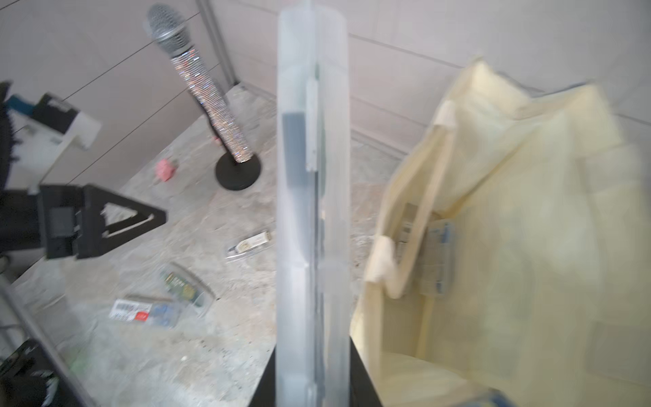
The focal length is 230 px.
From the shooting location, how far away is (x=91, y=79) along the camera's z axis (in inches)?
19.66

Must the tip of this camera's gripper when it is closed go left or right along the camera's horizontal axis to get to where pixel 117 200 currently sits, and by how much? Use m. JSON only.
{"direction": "left", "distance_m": 0.227}

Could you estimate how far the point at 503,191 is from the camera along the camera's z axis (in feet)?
1.019

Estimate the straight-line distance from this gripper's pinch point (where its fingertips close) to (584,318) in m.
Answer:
0.237

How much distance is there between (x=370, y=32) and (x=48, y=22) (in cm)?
59.8

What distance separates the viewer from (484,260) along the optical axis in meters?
0.309

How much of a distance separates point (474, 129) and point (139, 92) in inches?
28.91

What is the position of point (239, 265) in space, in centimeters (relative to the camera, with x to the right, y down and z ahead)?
(-15.6, 9.8, 46.9)

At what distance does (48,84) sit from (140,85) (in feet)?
0.526

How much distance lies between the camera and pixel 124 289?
463mm

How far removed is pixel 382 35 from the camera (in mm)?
419

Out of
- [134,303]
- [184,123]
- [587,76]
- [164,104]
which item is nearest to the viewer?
[587,76]

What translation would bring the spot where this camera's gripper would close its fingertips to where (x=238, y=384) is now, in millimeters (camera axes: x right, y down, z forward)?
(-129, 210, 281)

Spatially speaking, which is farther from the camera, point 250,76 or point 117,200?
point 250,76

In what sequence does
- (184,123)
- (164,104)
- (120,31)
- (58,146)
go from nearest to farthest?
1. (58,146)
2. (120,31)
3. (164,104)
4. (184,123)

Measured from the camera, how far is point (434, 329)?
347 millimetres

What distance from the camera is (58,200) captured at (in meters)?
0.222

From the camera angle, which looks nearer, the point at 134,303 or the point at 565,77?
the point at 565,77

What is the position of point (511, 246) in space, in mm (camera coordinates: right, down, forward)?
(238, 35, 276)

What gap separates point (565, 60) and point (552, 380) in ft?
1.236

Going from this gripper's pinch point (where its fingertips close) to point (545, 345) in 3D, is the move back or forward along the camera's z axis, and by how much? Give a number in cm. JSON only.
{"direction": "forward", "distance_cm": 10.7}

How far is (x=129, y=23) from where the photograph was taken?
508mm

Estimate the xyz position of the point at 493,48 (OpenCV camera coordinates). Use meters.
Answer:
(0.269, -0.234, 0.344)

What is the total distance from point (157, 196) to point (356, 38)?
22.11 inches

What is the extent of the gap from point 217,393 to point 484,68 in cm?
56.0

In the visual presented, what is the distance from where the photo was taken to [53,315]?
0.448 meters

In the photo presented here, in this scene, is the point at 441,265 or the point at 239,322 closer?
the point at 441,265
